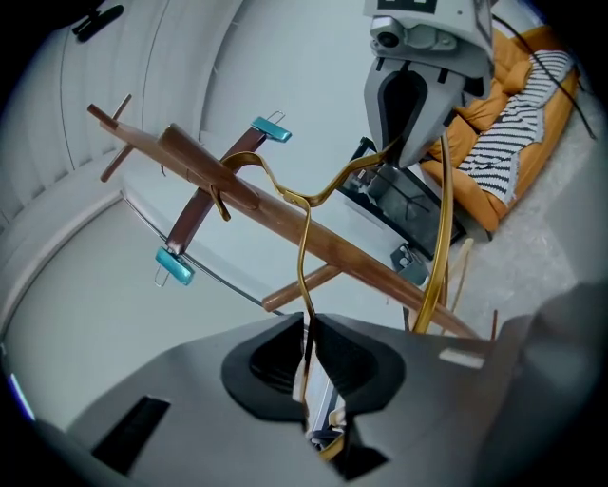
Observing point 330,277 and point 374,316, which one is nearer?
point 330,277

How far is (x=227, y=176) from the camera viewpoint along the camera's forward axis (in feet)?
0.36

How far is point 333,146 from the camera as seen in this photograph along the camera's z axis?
1.07 meters

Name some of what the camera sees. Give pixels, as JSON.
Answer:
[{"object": "clothes hanger", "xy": [305, 242]}]

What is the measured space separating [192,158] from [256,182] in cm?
123.3

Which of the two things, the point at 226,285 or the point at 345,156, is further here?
the point at 345,156

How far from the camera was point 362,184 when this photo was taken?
0.87 m

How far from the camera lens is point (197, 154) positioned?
0.08 meters

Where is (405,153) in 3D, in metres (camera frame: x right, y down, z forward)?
(0.094, -0.084, 0.106)

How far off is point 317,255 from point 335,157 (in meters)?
1.25

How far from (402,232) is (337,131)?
0.96 meters

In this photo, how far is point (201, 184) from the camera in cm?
13.0

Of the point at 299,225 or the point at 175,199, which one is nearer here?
the point at 299,225

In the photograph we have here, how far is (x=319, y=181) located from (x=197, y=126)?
1.55 m

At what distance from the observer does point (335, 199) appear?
4.328 feet

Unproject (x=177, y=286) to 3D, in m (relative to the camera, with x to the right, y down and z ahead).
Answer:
(-0.715, 0.246, 0.623)

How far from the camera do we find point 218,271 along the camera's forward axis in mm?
777

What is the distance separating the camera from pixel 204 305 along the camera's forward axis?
64.6cm
